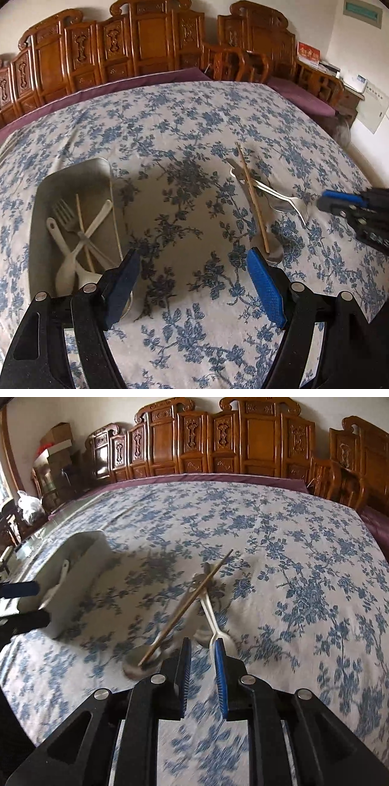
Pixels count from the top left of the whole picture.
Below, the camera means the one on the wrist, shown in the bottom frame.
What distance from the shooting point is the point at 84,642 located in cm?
21.5

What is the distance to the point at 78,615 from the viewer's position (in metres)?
0.248

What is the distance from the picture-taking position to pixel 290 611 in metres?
0.205

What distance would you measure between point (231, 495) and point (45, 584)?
19.79 inches

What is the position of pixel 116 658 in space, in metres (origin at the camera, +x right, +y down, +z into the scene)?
(-0.094, 0.078, 0.196)

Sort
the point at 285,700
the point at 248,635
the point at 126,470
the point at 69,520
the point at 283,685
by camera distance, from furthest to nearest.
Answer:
1. the point at 126,470
2. the point at 69,520
3. the point at 248,635
4. the point at 283,685
5. the point at 285,700

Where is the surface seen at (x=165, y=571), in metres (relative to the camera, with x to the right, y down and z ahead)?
(-0.045, -0.031, 0.280)

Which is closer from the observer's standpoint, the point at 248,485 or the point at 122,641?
the point at 122,641

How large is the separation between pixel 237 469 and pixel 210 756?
4.343ft

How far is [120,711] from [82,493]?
6.640ft

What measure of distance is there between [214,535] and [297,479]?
1.012 metres

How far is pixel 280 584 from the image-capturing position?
0.770 ft

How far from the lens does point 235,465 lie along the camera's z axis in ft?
3.226

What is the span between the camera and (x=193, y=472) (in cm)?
112.2

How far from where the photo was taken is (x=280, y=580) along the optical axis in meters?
0.239

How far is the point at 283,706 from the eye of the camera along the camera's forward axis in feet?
0.201

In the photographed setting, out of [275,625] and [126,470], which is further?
[126,470]
